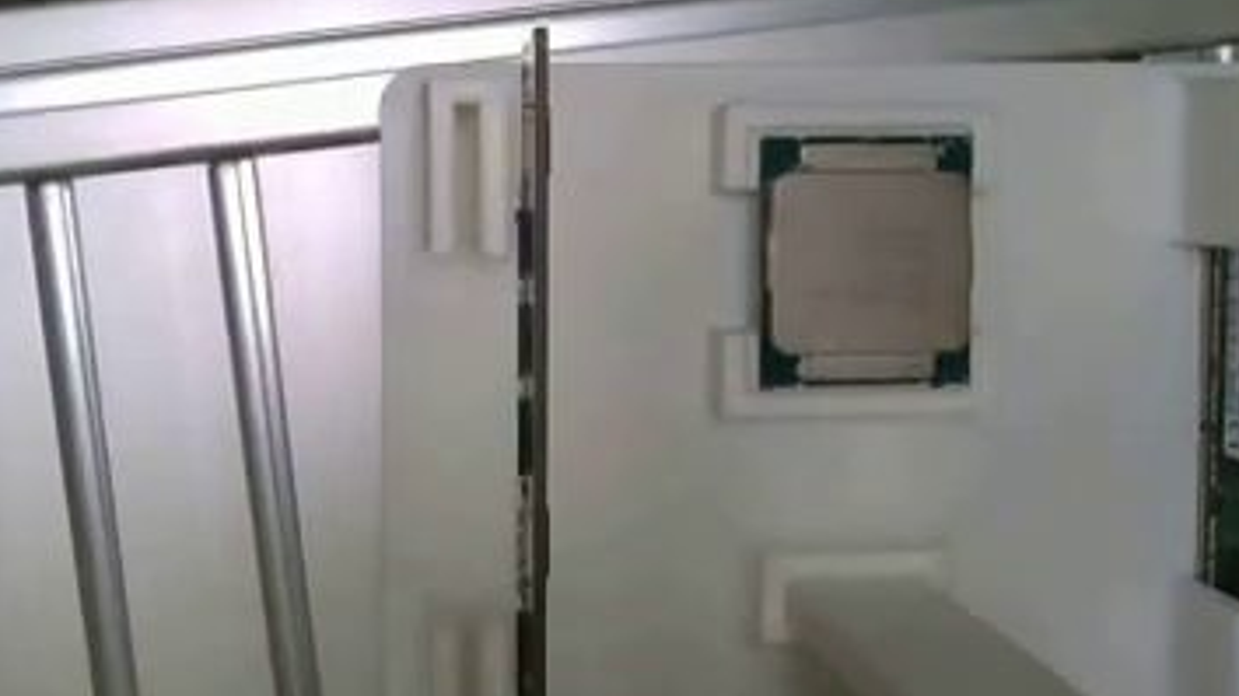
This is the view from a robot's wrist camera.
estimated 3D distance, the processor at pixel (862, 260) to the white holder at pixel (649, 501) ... 3 in
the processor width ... 2 in
